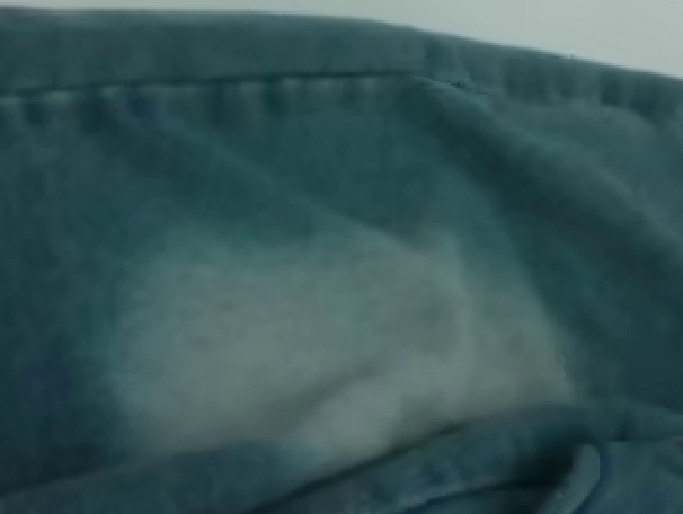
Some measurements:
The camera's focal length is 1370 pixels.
The range from the camera to the point at (427,98) is 17.1in.
The range from the camera to the point at (149,224) is 13.2in.
The range from the camera to the point at (636,350) is 17.1in.
The range from the camera to the point at (427,66) is 17.4in.
The range from the camera to the point at (30,163) is 12.6in.
The range from the camera to the point at (12,397) is 11.2in.
In camera coordinates, the point at (355,208) has a depth of 15.3in.
